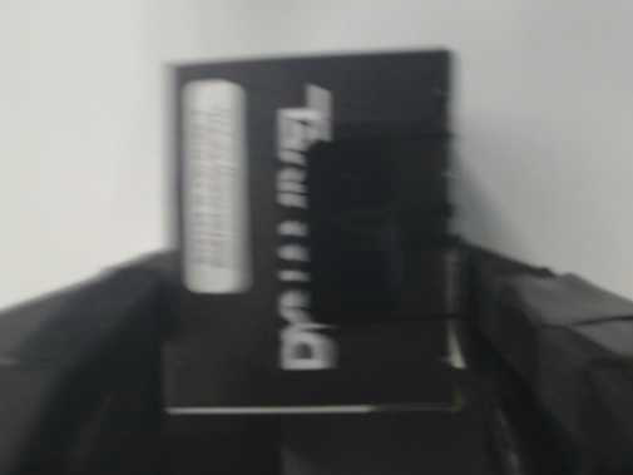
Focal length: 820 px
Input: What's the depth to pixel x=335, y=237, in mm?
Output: 132 mm
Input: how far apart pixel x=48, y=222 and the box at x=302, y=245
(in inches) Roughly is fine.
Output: 3 in
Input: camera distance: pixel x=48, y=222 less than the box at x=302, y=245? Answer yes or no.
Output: no
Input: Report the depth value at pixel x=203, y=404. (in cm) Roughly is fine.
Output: 15 cm
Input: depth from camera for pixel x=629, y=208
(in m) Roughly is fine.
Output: 0.18 m
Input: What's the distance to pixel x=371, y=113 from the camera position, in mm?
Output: 133 mm
